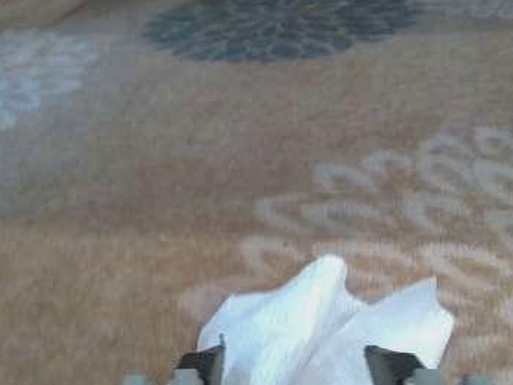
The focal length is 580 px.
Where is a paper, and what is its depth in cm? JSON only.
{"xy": [296, 338], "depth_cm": 25.8}
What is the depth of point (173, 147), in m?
0.48
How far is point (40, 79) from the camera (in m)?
0.66
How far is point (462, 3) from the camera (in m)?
0.75
